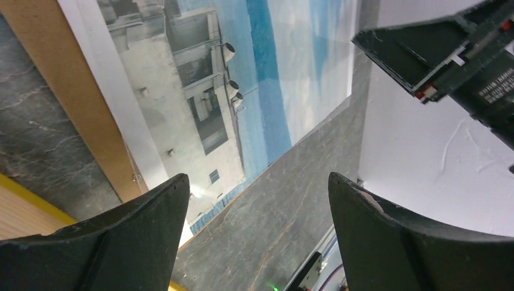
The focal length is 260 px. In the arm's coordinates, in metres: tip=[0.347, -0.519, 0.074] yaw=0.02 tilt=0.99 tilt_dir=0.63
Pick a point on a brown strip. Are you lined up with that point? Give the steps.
Brown strip: pixel (34, 16)
Going straight down, the gripper lands at: (195, 155)
Error right in the image: about -0.068 m
Error up in the image: about 0.082 m
Image right, in the arm's axes = (cos(yaw), sin(yaw)) = (cos(0.02), sin(0.02)) = (1.000, 0.020)
Image up, in the arm's axes = (-sin(yaw), cos(yaw)) = (-0.020, 1.000)
Move = error right * image right + error up * image up = -0.068 * (1.000, 0.020) + 0.082 * (-0.020, 1.000) = (-0.070, 0.081) m
New position = tip + move = (0.347, -0.519) + (-0.070, 0.081) = (0.277, -0.438) m
Distance to move = sqrt((-0.070)^2 + 0.081^2) = 0.107 m
Lined up (within 0.02 m)? 0.107 >= 0.02, so no
